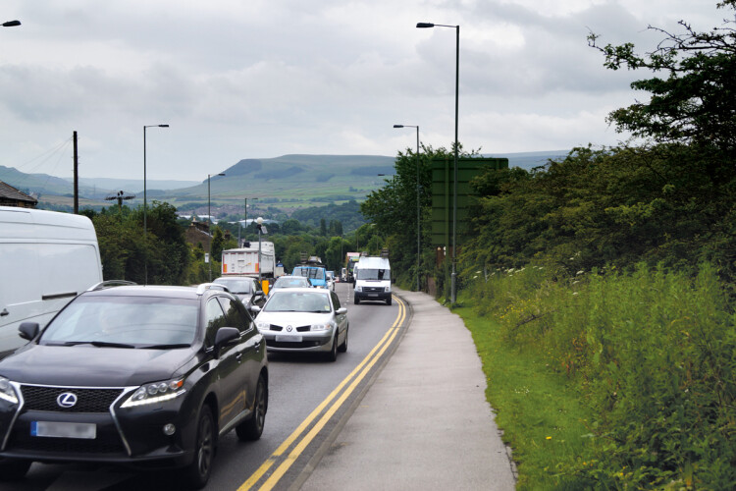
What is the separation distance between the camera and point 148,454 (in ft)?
20.3

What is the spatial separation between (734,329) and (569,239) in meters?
16.9

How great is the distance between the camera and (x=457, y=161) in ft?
115

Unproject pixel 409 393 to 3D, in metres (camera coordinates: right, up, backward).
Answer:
(0.65, -2.28, -12.27)

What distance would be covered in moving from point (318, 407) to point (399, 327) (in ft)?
52.8

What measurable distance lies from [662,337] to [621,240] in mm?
11373

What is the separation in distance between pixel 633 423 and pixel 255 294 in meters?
21.7

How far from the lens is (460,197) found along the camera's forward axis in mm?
39281

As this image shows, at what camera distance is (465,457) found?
7957 mm

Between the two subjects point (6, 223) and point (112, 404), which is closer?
point (112, 404)

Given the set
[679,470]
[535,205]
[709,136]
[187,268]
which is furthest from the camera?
[187,268]

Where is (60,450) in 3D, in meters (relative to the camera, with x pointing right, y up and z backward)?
(-2.36, -1.57, -6.08)

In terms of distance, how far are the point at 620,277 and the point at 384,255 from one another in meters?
51.0

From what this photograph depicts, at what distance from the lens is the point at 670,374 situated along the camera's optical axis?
619 cm

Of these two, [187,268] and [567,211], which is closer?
[567,211]

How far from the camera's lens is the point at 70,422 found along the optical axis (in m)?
6.05

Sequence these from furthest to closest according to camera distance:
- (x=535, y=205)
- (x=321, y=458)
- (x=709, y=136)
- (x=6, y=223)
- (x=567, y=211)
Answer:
1. (x=535, y=205)
2. (x=567, y=211)
3. (x=709, y=136)
4. (x=6, y=223)
5. (x=321, y=458)

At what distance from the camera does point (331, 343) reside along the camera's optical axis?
54.5 ft

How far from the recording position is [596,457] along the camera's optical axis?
20.7ft

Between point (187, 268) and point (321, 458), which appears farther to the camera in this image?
point (187, 268)

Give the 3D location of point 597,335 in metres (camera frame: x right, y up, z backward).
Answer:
(2.74, -1.07, -9.49)

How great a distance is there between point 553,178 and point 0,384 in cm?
2429

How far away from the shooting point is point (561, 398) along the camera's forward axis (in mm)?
10484
